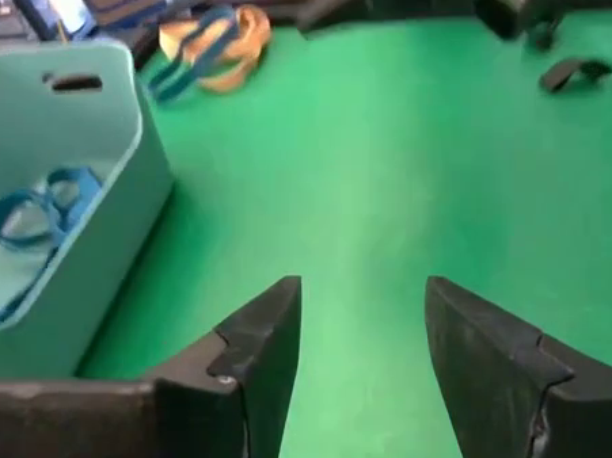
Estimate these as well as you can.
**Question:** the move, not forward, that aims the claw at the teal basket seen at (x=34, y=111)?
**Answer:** Shift it 10.5 inches to the left and 0.7 inches up.

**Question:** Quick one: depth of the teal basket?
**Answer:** It's about 15.2 inches away.

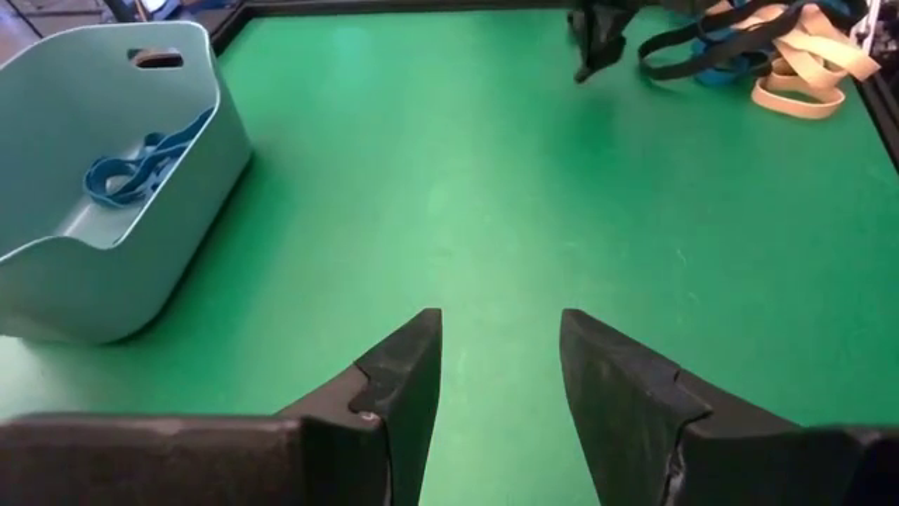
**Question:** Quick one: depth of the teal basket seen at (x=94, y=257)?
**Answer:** It's about 11.3 inches away.

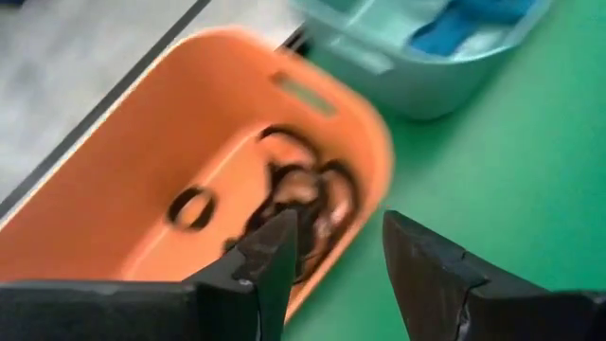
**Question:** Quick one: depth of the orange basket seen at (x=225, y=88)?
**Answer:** It's about 10.5 inches away.

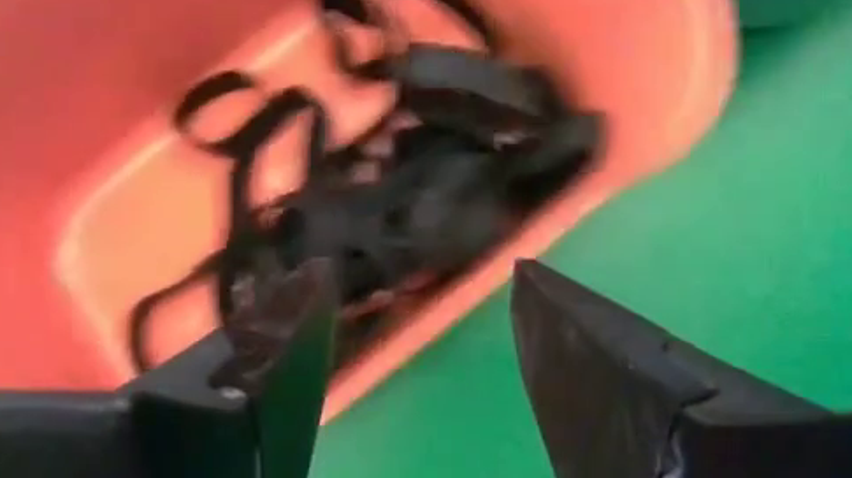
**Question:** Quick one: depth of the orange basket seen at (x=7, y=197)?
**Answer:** It's about 9.9 inches away.

